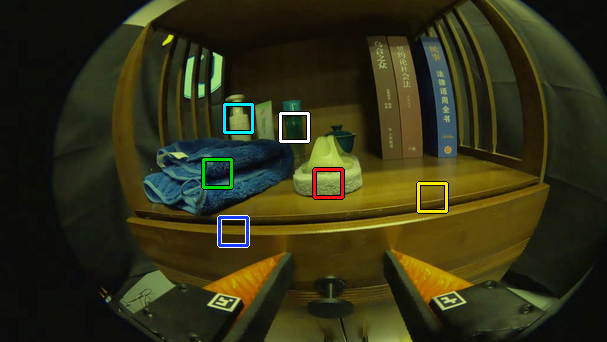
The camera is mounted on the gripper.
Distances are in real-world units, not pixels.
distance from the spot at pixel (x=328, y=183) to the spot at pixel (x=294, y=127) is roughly 0.247 m
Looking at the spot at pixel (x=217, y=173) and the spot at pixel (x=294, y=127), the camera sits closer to the spot at pixel (x=217, y=173).
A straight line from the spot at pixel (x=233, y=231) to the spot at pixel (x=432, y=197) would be 0.165 m long.
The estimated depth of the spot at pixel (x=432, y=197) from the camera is 0.136 m.
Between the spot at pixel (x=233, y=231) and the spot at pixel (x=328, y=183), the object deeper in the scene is the spot at pixel (x=328, y=183).
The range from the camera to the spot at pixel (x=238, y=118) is 0.396 m.
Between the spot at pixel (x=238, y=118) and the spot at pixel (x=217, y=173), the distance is 0.248 m.
